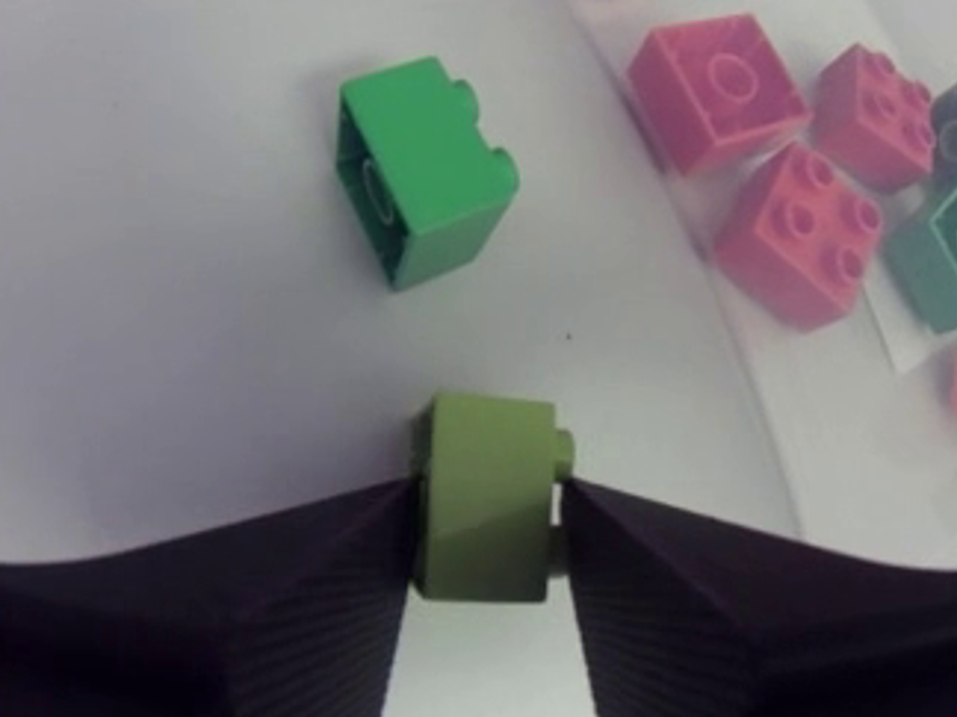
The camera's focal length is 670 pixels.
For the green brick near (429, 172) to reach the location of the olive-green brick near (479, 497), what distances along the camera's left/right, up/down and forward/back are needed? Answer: 0.3 inches to the right, 2.0 inches down and 0.5 inches back
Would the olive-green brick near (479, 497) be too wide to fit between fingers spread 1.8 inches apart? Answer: no
